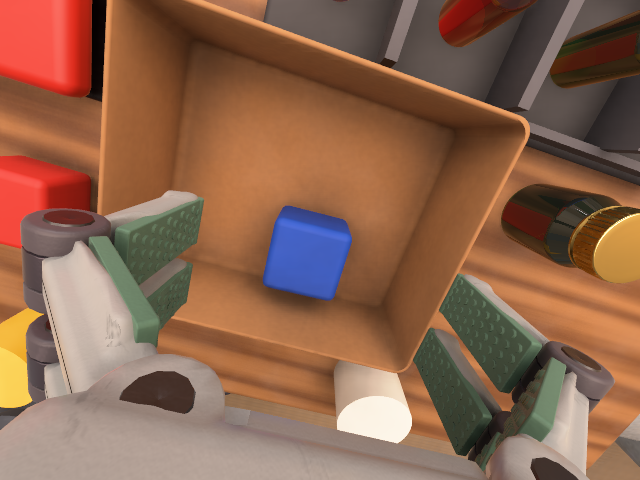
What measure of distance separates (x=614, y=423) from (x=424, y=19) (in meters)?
0.50

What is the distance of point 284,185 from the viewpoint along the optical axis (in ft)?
0.80

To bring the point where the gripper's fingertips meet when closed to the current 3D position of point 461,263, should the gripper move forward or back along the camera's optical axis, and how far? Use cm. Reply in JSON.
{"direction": "forward", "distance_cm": 4.8}

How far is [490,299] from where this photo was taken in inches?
4.13

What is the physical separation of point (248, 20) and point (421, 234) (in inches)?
7.38

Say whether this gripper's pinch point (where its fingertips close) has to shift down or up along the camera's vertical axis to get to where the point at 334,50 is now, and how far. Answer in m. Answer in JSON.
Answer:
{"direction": "up", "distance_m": 0.114}

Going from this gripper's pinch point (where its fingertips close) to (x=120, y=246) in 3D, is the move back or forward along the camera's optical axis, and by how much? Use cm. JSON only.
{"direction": "back", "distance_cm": 5.5}

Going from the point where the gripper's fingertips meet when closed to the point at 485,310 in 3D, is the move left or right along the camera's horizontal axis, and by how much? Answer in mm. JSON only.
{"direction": "right", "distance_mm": 61}

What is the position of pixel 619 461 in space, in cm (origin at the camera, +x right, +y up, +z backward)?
(165.0, -122.1, -155.6)

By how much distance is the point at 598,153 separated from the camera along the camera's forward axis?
214 mm

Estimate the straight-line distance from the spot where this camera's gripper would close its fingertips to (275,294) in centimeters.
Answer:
13.1

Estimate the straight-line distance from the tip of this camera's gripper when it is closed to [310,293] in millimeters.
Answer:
99

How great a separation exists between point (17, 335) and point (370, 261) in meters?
0.28

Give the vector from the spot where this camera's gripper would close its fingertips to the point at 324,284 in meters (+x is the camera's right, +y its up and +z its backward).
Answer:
(0.004, -0.014, -0.094)

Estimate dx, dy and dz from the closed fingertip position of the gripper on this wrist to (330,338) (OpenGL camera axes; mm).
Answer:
(8, -54, -89)

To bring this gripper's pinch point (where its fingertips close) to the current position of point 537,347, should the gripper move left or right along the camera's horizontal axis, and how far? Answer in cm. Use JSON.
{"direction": "right", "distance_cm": 6.4}

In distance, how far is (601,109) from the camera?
0.722 ft

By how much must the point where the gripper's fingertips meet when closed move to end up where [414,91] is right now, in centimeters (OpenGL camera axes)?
(5.2, 10.3, -2.9)

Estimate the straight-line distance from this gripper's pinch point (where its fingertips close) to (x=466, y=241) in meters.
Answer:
0.10

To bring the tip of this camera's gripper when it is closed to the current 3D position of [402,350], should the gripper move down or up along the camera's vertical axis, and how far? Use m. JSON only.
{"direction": "down", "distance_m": 0.063}
